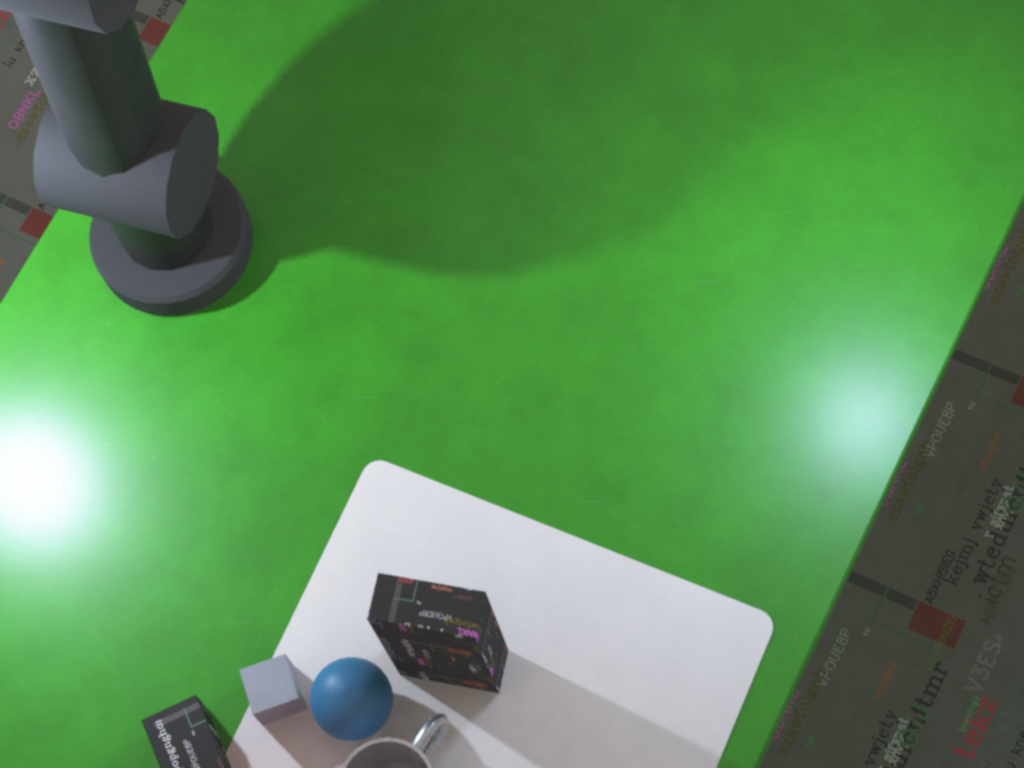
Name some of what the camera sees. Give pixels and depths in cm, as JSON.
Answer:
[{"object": "block", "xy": [273, 689], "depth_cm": 181.0}, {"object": "ball", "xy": [351, 699], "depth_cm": 177.3}]

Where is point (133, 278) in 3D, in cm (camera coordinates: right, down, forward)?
(-32.8, -9.1, 196.1)

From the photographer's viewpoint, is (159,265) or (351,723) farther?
(159,265)

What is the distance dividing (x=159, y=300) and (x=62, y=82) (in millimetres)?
303

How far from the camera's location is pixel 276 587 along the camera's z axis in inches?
74.14

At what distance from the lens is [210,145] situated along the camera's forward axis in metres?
1.864

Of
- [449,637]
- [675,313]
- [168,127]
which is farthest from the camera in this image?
[675,313]

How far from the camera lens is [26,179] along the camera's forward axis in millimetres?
3024

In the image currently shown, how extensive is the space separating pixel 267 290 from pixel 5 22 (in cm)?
130.0

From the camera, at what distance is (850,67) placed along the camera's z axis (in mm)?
2007

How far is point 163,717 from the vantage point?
181.1 centimetres

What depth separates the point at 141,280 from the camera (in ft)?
6.430

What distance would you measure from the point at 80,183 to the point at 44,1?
0.845 ft

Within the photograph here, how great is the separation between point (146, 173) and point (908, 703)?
1264mm

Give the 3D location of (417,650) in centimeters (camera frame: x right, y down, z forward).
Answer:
(-7.3, 20.6, 174.7)

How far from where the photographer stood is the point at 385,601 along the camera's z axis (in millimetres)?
1688

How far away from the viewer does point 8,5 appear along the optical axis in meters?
1.600

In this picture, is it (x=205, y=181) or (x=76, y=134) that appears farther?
(x=205, y=181)
